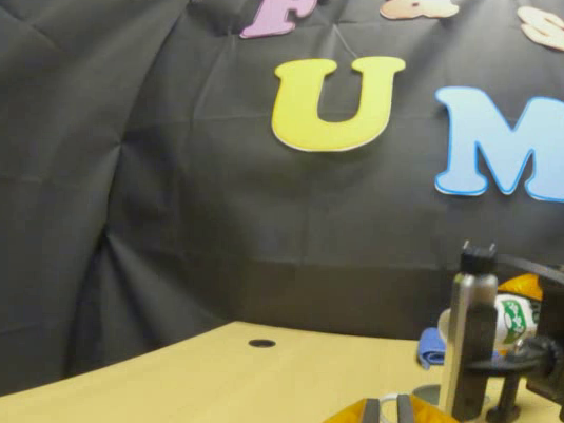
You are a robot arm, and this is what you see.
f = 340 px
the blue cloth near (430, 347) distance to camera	54.1 cm
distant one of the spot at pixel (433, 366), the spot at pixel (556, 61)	The spot at pixel (556, 61)
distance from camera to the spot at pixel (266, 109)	87.4 cm
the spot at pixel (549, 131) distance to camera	61.5 cm
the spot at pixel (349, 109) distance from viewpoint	80.9 cm
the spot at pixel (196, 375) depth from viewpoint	47.8 cm
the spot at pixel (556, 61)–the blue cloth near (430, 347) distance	95.7 cm
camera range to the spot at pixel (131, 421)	30.8 cm
